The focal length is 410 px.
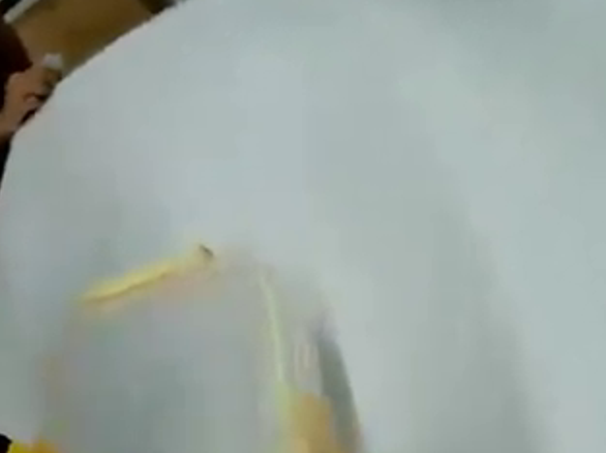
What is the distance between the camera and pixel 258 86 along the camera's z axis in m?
0.300

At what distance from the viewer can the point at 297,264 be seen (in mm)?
214

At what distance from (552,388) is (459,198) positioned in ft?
0.339

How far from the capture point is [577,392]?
5.49 inches

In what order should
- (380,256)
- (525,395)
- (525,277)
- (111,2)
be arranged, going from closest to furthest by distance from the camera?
(525,395), (525,277), (380,256), (111,2)

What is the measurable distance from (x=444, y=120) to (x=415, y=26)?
0.107 meters

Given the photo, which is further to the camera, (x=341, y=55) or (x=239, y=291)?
(x=341, y=55)

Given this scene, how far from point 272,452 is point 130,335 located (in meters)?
0.114

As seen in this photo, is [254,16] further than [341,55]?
Yes

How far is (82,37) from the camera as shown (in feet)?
4.882

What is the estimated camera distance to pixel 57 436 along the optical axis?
204mm

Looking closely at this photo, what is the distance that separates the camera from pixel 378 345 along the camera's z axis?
0.588 feet

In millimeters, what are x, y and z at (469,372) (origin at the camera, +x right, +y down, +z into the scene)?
(74, 60, 160)

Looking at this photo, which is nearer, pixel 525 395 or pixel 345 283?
pixel 525 395

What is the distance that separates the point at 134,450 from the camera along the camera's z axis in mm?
185

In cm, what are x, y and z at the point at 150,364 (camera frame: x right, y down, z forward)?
(-8.5, 7.7, 20.9)

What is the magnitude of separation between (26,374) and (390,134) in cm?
30.2

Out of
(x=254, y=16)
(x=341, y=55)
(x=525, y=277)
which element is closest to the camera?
(x=525, y=277)

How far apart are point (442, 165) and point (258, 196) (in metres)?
0.108

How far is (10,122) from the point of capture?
0.455 metres

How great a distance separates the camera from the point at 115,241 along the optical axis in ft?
0.885

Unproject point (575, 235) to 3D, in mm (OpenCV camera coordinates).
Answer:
(138, -2, 174)

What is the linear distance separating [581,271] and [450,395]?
0.089 metres
